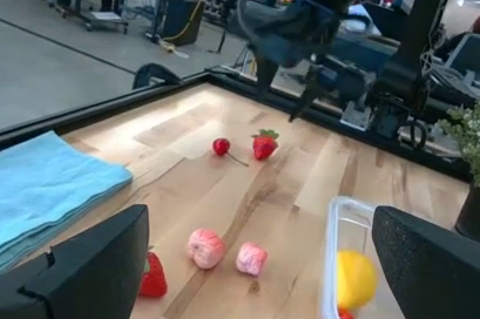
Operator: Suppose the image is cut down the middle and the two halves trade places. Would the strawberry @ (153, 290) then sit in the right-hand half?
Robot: yes
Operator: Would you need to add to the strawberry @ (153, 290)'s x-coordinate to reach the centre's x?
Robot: yes
